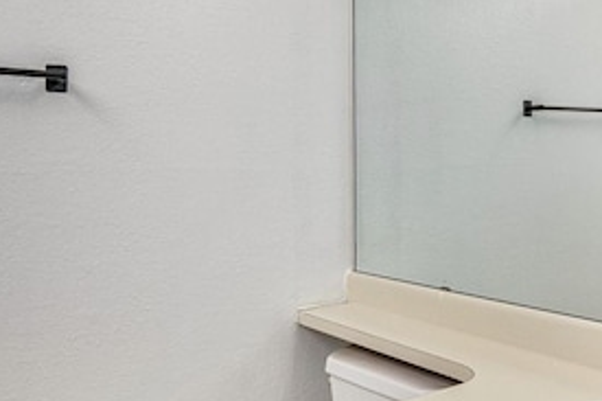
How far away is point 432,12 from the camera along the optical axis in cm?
169

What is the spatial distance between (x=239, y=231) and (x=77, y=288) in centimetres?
41

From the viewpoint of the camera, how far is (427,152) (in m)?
1.74

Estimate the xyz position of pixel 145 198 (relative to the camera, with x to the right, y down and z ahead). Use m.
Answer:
(-0.36, -0.01, 1.59)

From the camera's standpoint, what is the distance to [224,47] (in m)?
1.66

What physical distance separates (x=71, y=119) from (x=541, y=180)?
1075 mm

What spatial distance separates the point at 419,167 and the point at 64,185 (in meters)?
0.88

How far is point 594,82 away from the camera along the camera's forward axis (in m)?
1.34

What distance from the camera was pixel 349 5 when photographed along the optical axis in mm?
1879

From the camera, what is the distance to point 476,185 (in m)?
1.64

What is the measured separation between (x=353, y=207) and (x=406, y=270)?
26cm

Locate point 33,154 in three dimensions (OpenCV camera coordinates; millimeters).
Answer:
(-564, -104, 1456)

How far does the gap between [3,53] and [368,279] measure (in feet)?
3.43

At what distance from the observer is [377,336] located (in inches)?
59.6

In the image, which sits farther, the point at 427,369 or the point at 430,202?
the point at 430,202

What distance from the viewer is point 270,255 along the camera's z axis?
1.76 metres

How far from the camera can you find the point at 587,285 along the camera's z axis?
1.31 m

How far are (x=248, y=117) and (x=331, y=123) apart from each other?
265 mm

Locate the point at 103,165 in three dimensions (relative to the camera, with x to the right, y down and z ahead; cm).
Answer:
(-44, -8, 153)

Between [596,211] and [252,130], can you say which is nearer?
[596,211]

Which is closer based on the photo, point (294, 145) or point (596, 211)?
point (596, 211)
